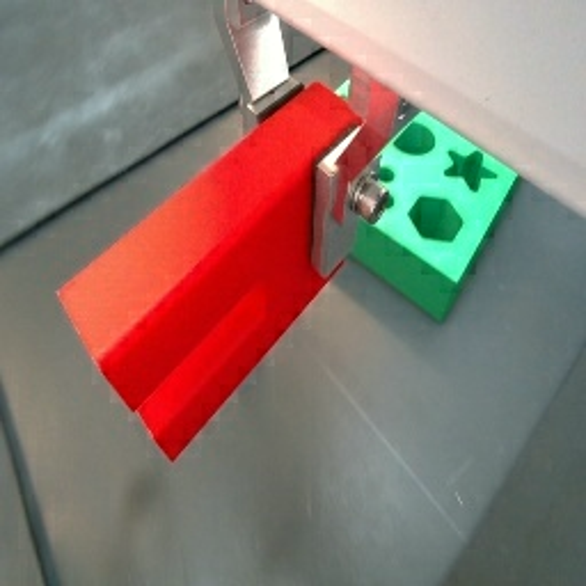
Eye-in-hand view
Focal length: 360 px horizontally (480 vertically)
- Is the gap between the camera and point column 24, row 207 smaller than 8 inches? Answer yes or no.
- No
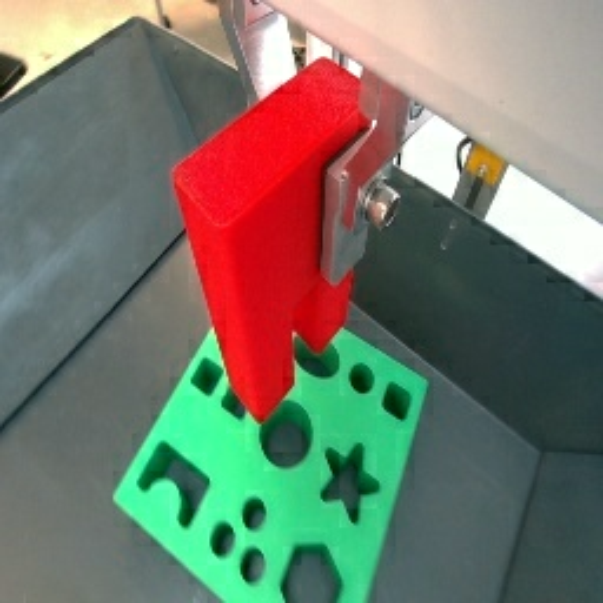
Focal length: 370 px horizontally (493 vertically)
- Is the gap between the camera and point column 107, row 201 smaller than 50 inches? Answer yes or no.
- Yes
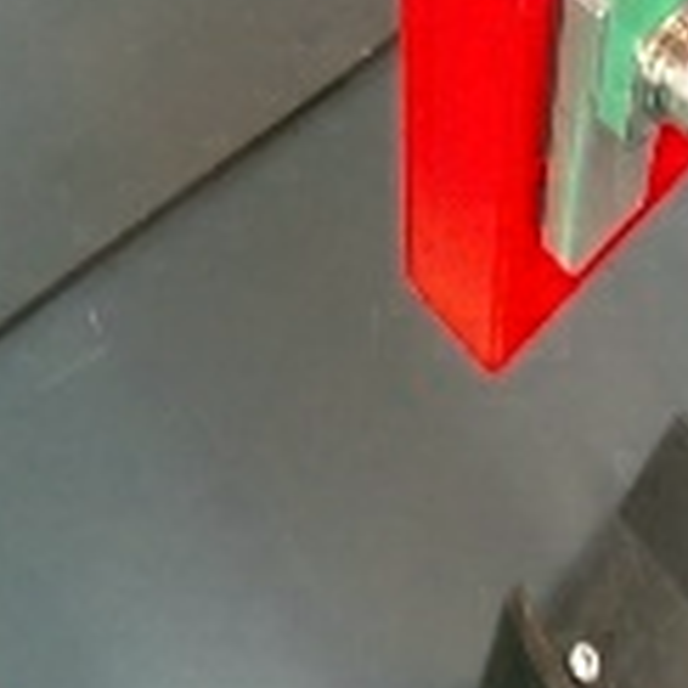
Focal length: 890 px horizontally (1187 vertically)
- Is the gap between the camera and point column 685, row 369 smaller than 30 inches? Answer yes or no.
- Yes
